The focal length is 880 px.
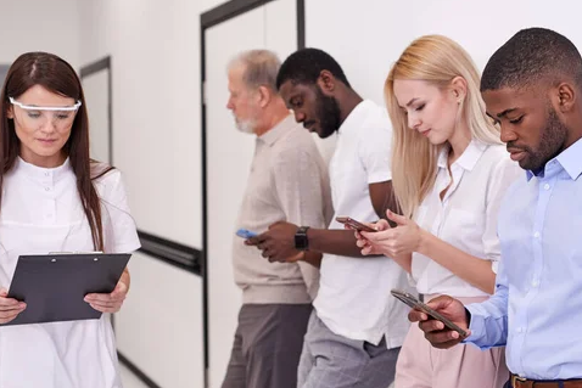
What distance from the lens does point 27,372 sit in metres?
2.15

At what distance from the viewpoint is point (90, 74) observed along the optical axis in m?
7.10

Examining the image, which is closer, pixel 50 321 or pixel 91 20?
pixel 50 321

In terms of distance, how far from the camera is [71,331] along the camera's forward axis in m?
2.21

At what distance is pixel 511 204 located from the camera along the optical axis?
180 centimetres

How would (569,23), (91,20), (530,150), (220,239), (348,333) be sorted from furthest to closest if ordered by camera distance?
(91,20), (220,239), (348,333), (569,23), (530,150)

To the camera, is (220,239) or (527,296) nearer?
(527,296)

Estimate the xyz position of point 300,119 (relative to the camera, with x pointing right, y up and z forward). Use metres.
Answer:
(0.03, 0.24, 2.83)

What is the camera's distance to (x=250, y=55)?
3323mm

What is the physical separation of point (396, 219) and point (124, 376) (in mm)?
4415

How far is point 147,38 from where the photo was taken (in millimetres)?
5572

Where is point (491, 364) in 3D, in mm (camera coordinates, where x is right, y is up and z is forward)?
(464, -395, 2038)

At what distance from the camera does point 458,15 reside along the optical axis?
2.53m

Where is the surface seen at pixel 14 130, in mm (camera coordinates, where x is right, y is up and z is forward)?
(-699, 160, 2221)

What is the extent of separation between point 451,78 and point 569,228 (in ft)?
2.08

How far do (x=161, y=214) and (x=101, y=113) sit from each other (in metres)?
1.71

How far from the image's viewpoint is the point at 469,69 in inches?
84.6

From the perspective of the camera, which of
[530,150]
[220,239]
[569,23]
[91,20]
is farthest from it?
[91,20]

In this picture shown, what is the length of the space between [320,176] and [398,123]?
0.79 metres

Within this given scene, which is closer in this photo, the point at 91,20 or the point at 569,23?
the point at 569,23

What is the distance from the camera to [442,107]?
2157 mm

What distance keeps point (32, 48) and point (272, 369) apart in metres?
4.96

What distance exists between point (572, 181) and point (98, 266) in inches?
43.4
